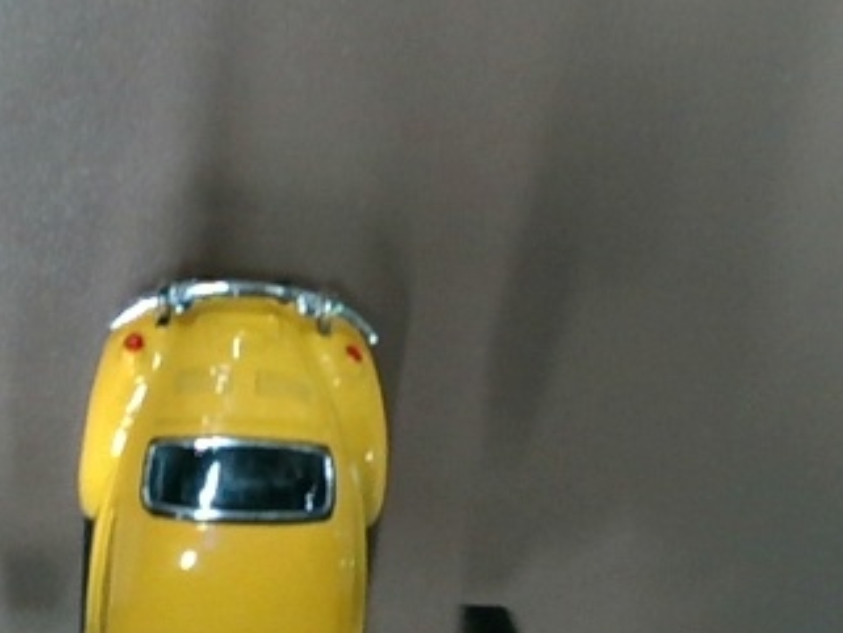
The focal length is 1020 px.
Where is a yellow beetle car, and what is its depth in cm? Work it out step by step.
Location: (235, 455)
Opposite edges: (84, 574), (365, 589)
Apparent size = √((365 − 84)² + (589 − 574)²) = 281 px
True size ≈ 3.8 cm
Depth = focal length × true size ÷ apparent size = 1020 × 3.8 ÷ 281 = 13.8 cm
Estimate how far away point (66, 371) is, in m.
0.164
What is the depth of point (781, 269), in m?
0.170
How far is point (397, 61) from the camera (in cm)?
16.0
